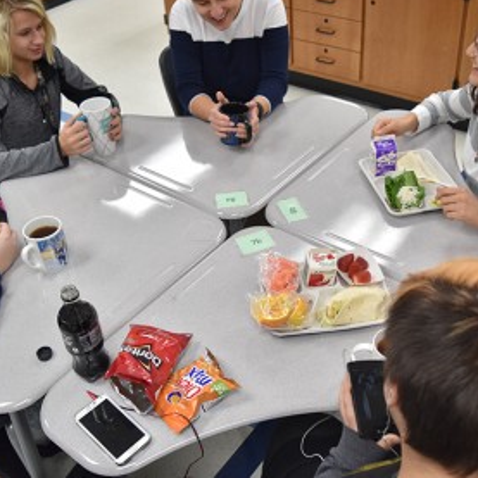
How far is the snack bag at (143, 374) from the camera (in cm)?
130.2
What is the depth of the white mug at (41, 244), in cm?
157.2
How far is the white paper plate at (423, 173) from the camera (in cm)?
182.3
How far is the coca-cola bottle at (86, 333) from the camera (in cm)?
129.2
